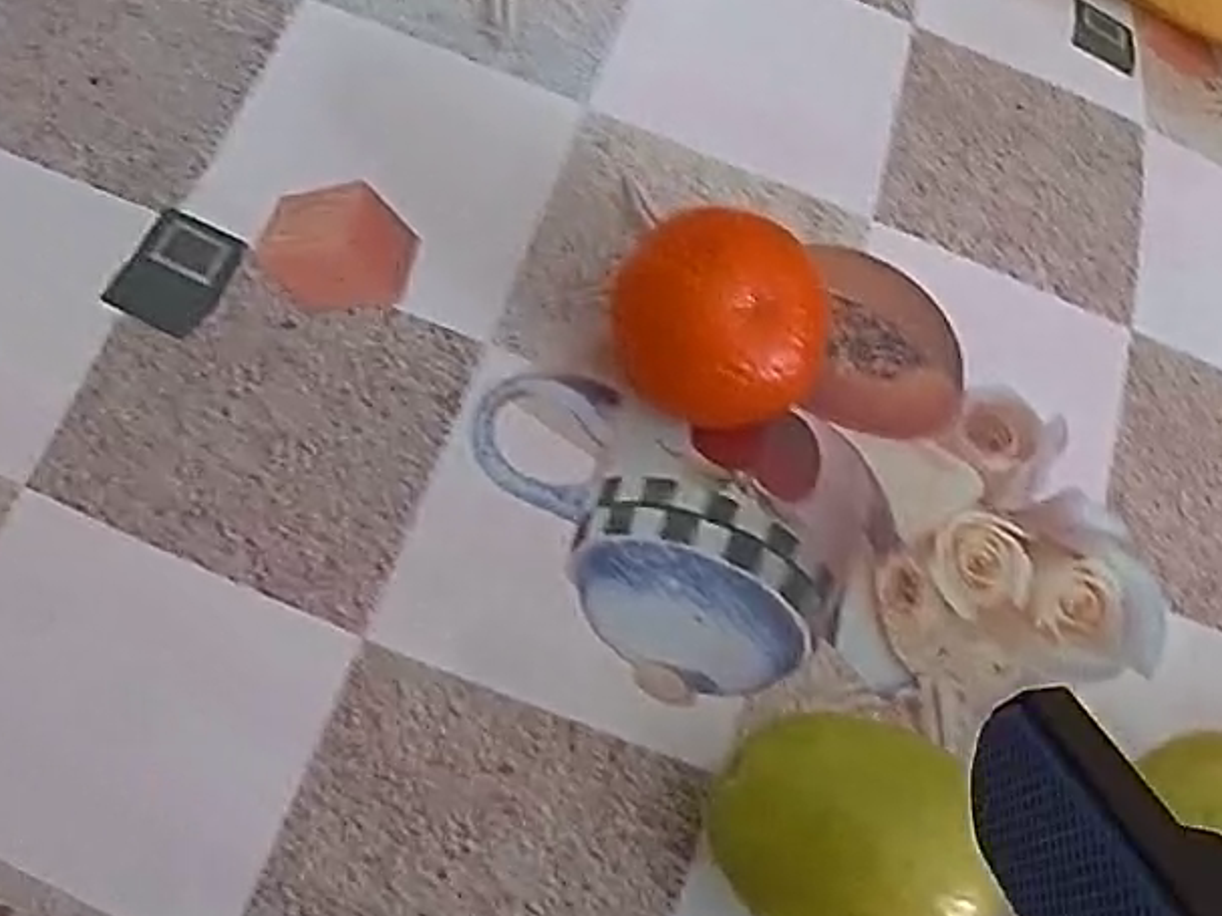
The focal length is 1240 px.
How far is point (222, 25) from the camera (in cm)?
25.8
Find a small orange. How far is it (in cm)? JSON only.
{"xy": [713, 302], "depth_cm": 20.5}
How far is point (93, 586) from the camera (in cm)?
20.2
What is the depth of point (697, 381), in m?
0.209
